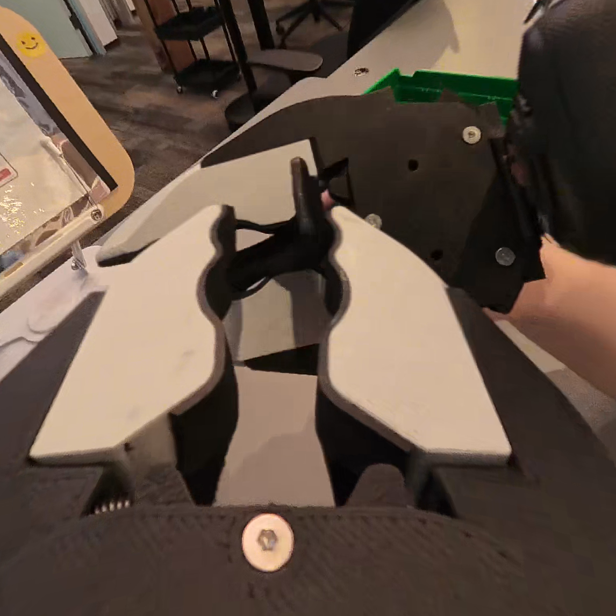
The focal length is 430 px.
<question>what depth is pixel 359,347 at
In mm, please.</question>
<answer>83 mm or so.</answer>
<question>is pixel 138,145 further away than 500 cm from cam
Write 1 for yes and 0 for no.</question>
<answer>0</answer>
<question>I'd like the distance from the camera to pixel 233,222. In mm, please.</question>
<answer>Roughly 121 mm from the viewpoint.</answer>
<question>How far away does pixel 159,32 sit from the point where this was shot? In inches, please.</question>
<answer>It's 89.5 in away.</answer>
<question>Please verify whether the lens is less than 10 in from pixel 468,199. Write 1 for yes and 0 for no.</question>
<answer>1</answer>
